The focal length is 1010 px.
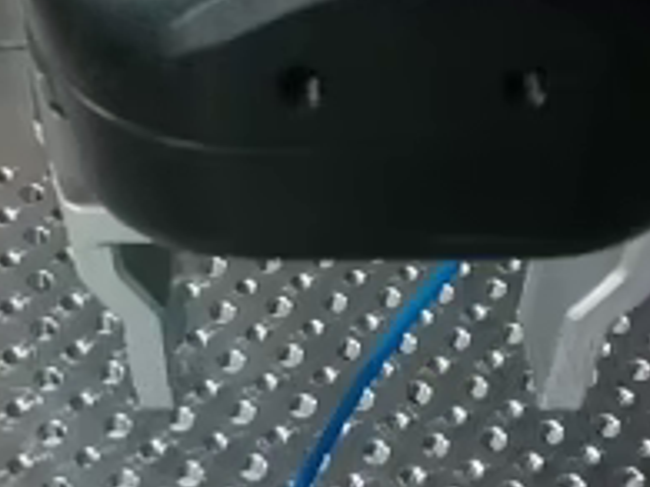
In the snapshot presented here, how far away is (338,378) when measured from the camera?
334mm

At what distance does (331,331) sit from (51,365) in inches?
3.72

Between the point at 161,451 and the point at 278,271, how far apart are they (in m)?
0.082

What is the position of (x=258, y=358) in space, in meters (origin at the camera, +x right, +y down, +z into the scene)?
(-0.022, 0.038, 0.335)

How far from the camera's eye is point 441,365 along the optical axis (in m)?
0.347

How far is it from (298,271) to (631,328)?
0.397ft

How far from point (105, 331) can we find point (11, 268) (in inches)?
1.60

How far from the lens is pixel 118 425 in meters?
0.315

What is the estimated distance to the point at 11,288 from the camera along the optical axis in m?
0.339

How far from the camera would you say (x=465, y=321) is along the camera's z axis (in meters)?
0.358

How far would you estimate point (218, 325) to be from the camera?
342mm

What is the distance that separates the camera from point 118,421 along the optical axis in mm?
315

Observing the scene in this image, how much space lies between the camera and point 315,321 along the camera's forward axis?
34.9 cm

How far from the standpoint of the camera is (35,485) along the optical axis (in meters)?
0.295

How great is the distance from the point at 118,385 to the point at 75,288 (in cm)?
4.2

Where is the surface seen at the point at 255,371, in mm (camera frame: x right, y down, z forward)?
(-23, 42, 331)

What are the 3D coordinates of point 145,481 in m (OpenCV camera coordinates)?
(-0.055, 0.072, 0.300)
